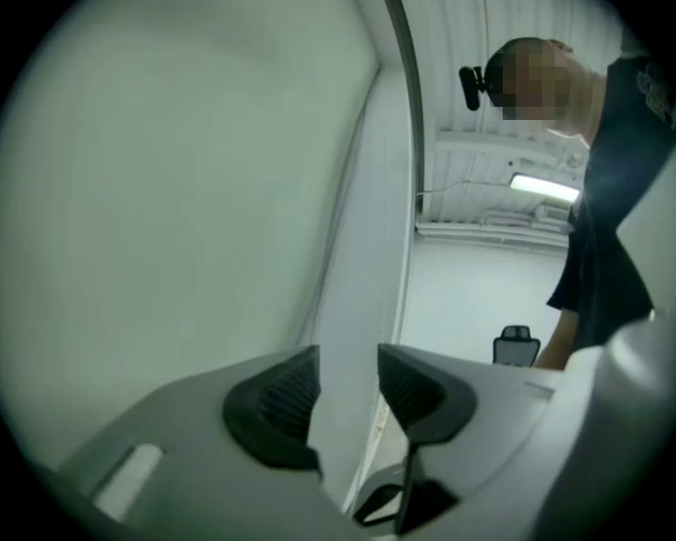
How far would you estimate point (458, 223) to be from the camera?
2297 millimetres

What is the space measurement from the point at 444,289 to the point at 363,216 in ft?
7.973

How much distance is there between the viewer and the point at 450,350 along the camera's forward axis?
186.7 centimetres

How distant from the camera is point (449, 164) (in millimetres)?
1406

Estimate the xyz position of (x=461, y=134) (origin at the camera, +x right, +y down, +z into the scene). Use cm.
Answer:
(114.1, -125.0, 100.9)

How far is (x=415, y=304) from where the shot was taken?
219.3cm

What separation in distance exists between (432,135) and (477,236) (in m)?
1.782

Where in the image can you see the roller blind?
(152,208)

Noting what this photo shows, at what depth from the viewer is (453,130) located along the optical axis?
1032mm

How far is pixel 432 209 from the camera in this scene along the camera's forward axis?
2.222m

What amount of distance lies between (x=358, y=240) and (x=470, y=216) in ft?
9.207

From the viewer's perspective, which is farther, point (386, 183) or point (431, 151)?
point (431, 151)

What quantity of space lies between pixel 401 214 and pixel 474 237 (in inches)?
110.78

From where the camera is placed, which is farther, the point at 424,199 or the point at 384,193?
the point at 424,199

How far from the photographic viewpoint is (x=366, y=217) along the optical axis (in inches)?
11.60

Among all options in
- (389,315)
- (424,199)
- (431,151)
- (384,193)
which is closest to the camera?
(389,315)

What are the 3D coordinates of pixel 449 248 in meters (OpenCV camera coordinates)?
(1.801, -0.351, 2.323)

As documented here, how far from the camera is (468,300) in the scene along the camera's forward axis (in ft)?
6.585
